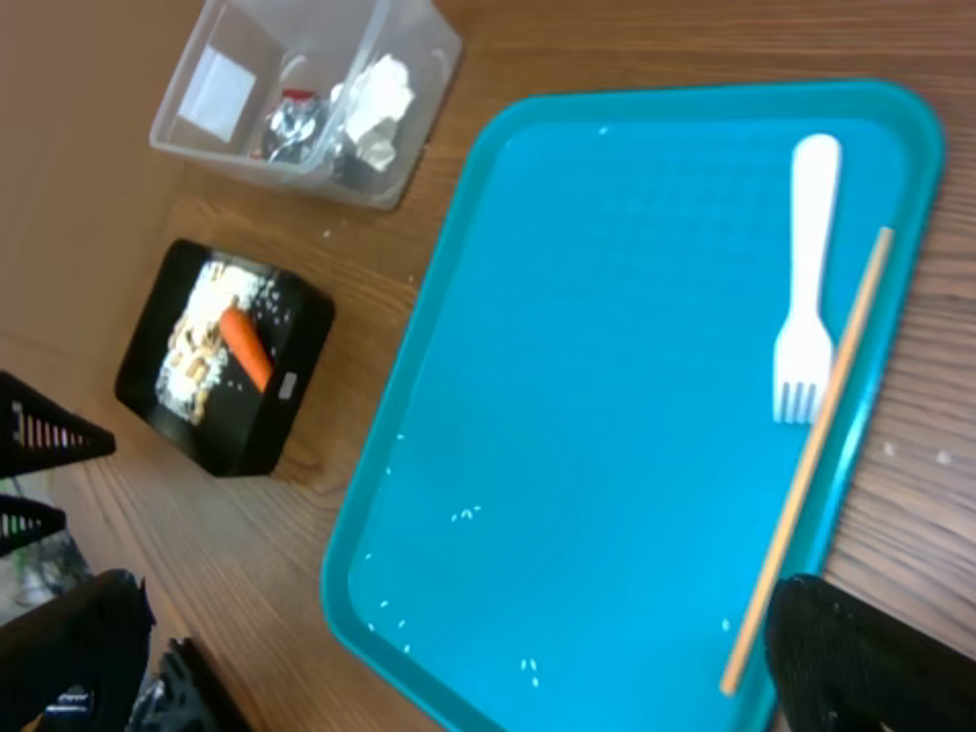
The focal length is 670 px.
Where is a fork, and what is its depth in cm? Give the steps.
Position in the image: (805, 350)
Edge pixels: (800, 423), (812, 135)
Span in the image = sqrt((812 - 800)^2 + (423 - 135)^2) = 288 px
Actual span: about 15.5 cm
Depth = focal length * actual span / span in the image = 670 * 15.5 / 288 = 36.1 cm
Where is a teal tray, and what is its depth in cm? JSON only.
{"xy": [565, 499], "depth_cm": 39.6}
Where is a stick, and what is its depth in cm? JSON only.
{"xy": [852, 340], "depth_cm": 32.0}
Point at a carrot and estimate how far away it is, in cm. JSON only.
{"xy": [238, 330], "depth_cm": 62.2}
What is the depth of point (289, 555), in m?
0.538
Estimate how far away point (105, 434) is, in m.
0.420
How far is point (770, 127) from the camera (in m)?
0.379
